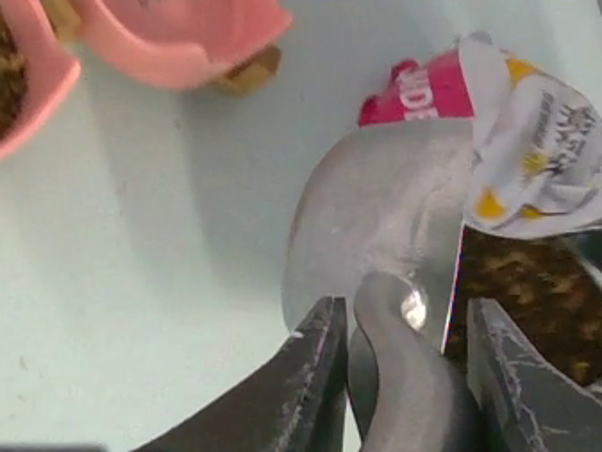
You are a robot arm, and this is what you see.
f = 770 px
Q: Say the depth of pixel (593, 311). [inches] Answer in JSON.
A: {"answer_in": 15.6}
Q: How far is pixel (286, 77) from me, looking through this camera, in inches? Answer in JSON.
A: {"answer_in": 22.2}
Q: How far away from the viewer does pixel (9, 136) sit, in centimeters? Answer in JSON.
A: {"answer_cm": 39.7}
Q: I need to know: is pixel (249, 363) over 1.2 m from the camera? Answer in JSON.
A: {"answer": false}
